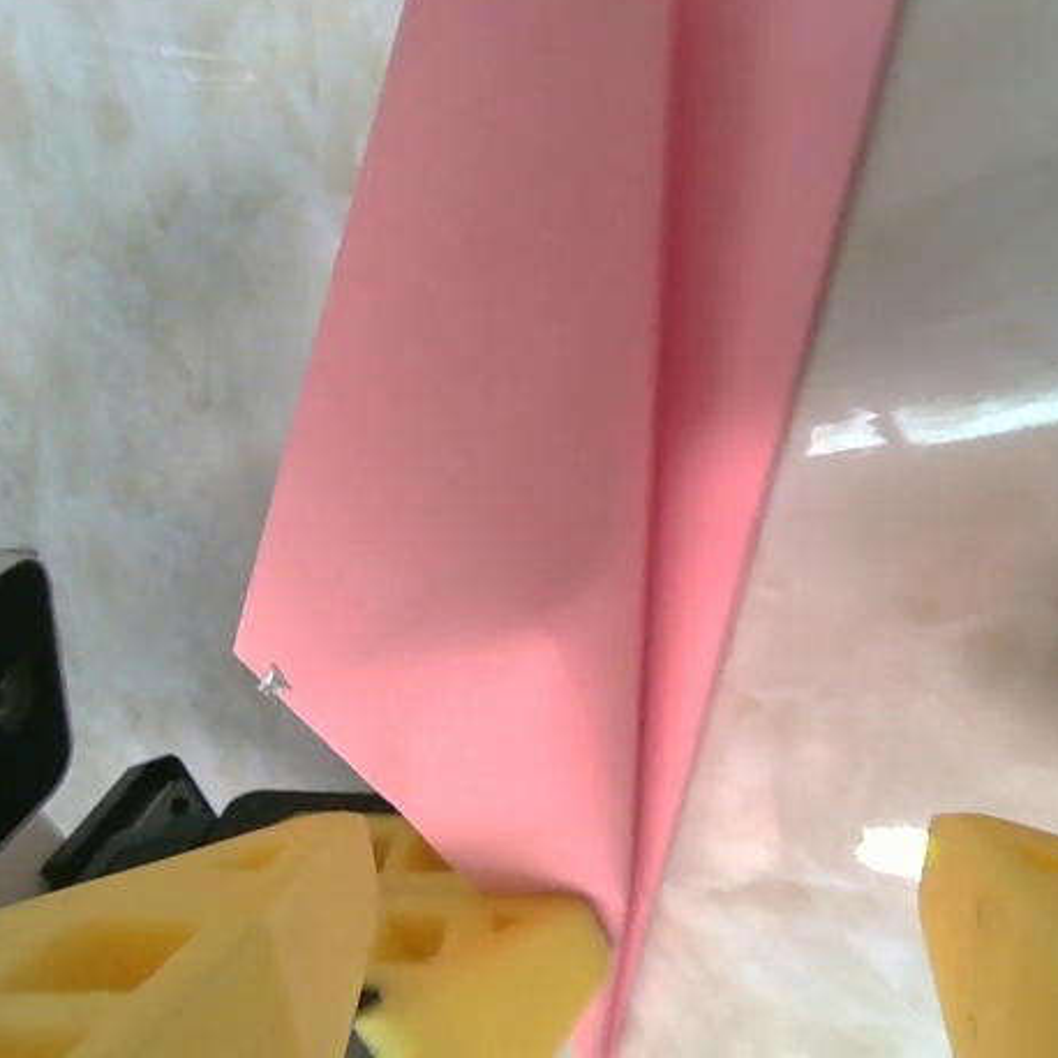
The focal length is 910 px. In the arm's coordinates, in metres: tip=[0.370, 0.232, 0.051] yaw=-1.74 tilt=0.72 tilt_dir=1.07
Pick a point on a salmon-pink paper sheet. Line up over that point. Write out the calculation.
Salmon-pink paper sheet: at (615, 139)
Spot straight below the gripper: (846, 713)
Error right in the picture ~ -0.031 m
Error up in the picture ~ 0.076 m
Picture right, in the arm's axes = (cos(yaw), sin(yaw)) = (cos(-1.74), sin(-1.74)) = (-0.168, -0.986)
Picture up, in the arm's axes = (-sin(yaw), cos(yaw)) = (0.986, -0.168)
Move = error right * picture right + error up * picture up = -0.031 * (-0.168, -0.986) + 0.076 * (0.986, -0.168) = (0.080, 0.018) m
Target = tip + move = (0.370, 0.232) + (0.080, 0.018) = (0.450, 0.250) m
Length of the move = sqrt(0.080**2 + 0.018**2) = 0.082 m
Lined up to begin with (within 0.02 m)? 0.082 >= 0.02, so no
